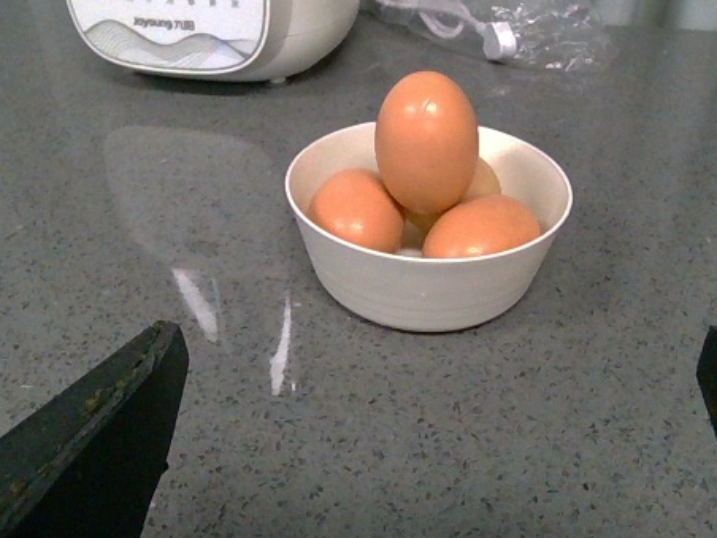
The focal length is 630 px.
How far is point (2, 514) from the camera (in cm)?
6.1
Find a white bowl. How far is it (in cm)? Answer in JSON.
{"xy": [416, 294], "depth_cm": 23.0}
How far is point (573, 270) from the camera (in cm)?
29.1
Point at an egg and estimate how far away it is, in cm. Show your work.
Location: (427, 124)
Endpoints: (426, 72), (426, 213)
Size in the image = 213 − 72 = 141 px
Real size ≈ 5.7 cm
Distance from the camera = focal length × real size ÷ size in the image = 630 × 5.7 ÷ 141 = 25.5 cm
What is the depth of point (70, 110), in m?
0.437
